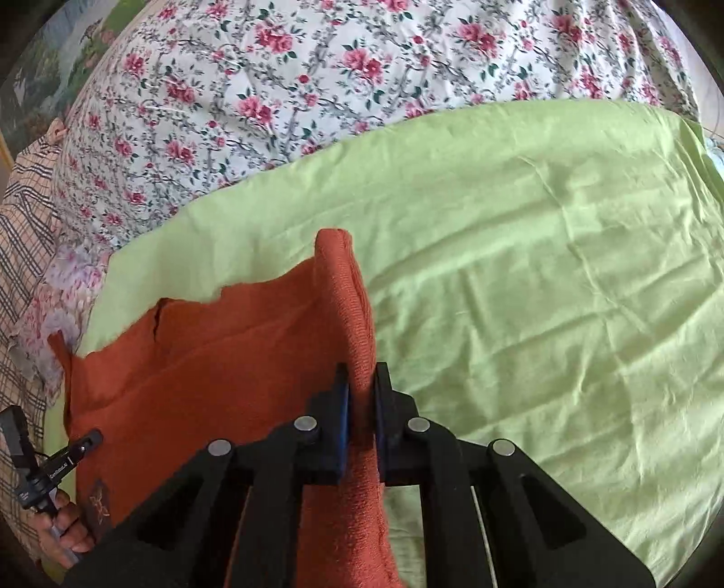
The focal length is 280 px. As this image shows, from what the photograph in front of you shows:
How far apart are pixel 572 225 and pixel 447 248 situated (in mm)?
107

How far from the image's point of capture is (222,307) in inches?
9.99

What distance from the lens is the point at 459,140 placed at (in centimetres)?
24.5

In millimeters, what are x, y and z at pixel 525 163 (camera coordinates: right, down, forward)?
(159, -129, 208)

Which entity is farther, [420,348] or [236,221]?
[236,221]

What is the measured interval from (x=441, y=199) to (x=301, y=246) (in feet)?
0.460

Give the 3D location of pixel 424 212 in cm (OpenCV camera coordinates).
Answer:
(5.5, -7.2, 22.2)

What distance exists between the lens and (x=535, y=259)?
16.4 cm

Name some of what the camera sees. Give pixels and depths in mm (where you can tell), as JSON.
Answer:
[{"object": "floral bedcover", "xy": [317, 68], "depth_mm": 249}, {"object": "plaid cloth", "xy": [23, 253]}, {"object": "green sheet", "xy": [543, 272], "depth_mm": 157}]

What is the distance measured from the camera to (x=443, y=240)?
202 mm

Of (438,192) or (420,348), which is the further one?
(438,192)

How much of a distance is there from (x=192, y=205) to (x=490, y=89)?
1.533 feet

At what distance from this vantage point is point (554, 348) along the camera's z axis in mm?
129

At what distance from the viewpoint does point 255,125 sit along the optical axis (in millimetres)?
300

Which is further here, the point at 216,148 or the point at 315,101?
the point at 216,148

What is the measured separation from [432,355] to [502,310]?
53 mm

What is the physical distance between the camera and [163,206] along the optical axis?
0.408 metres

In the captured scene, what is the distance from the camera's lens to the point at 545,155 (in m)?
0.203
